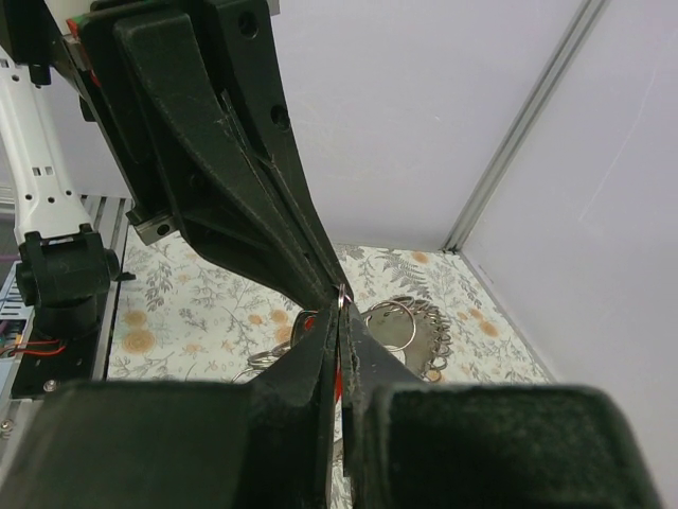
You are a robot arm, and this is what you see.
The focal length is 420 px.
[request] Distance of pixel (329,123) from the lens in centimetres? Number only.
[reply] 75.2
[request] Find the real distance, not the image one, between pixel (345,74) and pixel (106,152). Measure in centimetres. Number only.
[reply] 42.0
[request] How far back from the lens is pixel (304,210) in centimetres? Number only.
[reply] 16.1
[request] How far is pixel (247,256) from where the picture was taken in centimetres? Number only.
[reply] 18.7
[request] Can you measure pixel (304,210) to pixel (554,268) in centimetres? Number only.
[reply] 74.4
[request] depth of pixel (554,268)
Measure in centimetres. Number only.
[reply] 77.8
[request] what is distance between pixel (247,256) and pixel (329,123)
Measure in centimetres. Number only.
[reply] 61.6
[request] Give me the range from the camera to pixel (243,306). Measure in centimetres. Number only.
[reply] 63.2
